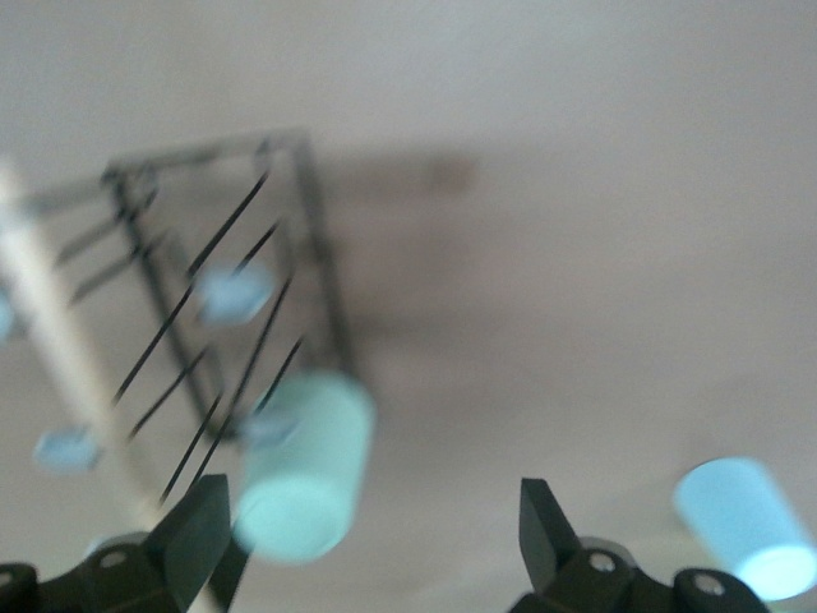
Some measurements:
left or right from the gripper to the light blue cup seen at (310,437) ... left
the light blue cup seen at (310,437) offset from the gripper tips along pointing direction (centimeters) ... 10.3
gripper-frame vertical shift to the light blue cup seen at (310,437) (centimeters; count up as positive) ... -2.2
